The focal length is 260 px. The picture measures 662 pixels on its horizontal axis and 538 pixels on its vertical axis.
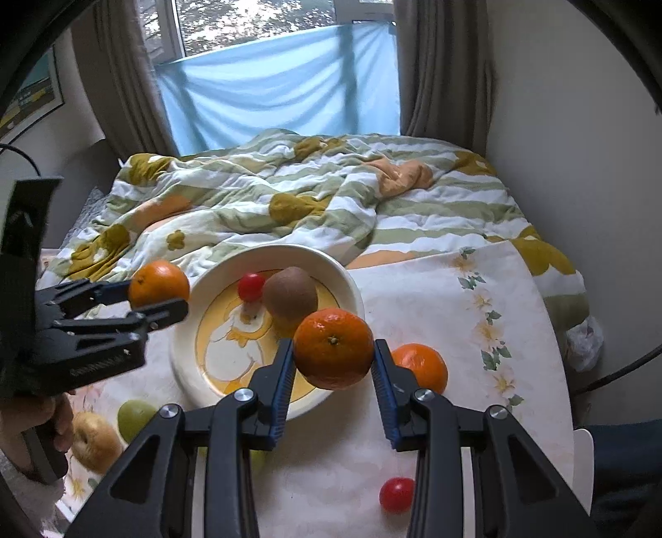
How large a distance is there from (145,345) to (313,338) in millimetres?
99

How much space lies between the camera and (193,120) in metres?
1.11

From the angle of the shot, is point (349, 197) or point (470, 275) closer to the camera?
point (470, 275)

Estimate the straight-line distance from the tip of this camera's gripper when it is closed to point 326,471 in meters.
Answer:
0.13

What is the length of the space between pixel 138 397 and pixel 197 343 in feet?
0.36

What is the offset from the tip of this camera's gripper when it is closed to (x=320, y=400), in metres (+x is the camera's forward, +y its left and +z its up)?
(0.049, 0.010, -0.053)

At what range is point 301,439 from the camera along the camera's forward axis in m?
0.19

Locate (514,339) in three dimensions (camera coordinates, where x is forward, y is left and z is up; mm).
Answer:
(218, -198, -61)

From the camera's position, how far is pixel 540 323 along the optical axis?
21.3 cm

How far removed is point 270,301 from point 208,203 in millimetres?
698

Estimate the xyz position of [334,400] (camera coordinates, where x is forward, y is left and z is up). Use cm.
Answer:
(20.9, -0.3, -10.5)

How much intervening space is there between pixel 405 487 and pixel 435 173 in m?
0.85

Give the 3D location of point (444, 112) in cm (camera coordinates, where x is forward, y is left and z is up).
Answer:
(96.0, -56.1, 84.6)

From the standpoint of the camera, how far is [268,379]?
85 mm

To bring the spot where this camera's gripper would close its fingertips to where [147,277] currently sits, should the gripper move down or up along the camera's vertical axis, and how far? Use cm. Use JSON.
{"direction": "up", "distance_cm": 4.1}

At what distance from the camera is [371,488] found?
0.509ft

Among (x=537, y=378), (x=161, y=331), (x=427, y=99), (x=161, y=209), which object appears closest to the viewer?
(x=537, y=378)

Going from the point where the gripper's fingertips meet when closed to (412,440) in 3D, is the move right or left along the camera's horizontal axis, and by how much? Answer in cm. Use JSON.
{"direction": "right", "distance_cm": 2.2}

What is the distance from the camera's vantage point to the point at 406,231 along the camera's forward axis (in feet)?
2.01

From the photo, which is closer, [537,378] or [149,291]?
[149,291]

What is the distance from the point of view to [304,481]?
163 mm

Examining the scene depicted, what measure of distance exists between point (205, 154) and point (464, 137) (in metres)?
1.35

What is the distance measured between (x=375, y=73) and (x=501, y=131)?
0.69m

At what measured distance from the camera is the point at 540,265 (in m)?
0.38

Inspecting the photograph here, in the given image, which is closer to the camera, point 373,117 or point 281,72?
point 281,72

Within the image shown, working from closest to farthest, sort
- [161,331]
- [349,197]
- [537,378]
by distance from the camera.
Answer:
[537,378] < [161,331] < [349,197]

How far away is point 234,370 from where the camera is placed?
0.745ft
